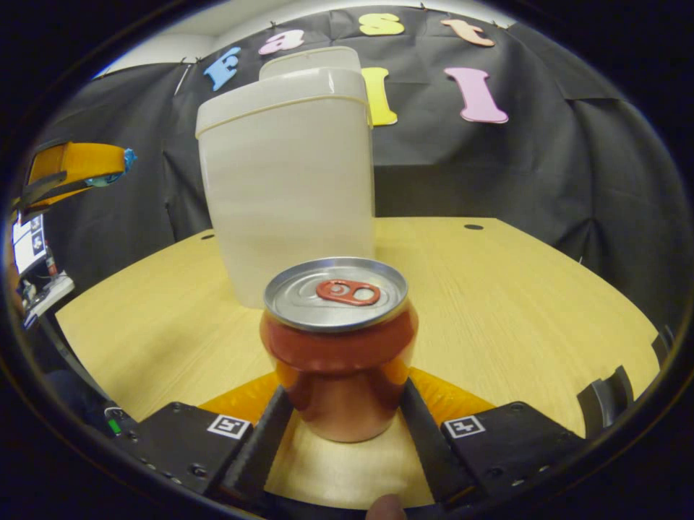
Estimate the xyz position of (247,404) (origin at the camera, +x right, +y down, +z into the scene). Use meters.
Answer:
(-0.050, 0.081, 0.085)

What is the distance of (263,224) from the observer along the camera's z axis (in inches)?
8.96

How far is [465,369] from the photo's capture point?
146mm

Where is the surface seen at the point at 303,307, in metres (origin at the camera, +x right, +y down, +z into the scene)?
(-0.016, 0.020, 0.082)

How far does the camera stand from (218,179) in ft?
0.681

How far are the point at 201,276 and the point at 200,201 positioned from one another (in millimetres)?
673

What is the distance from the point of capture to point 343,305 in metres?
0.081

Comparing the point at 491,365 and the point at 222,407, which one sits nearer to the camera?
the point at 222,407

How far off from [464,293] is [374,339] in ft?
0.745

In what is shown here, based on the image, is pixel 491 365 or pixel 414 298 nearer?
pixel 491 365

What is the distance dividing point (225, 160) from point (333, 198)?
0.128 meters

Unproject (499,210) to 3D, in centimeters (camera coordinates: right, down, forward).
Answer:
(49.8, -19.0, 61.5)

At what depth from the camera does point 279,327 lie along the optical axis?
8.0 centimetres

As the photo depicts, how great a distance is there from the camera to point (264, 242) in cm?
23.7

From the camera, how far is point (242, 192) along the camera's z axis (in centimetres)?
21.3

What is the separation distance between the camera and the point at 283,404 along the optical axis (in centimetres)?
9.4

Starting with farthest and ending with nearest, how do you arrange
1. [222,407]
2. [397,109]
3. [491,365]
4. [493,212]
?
[493,212] → [397,109] → [491,365] → [222,407]

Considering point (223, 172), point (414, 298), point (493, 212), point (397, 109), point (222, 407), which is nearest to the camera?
point (222, 407)

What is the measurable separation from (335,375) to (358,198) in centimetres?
18.7

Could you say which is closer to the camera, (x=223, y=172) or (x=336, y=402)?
(x=336, y=402)

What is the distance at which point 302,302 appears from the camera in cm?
8.4

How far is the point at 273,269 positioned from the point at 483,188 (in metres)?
0.682

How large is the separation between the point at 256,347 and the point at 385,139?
2.300ft
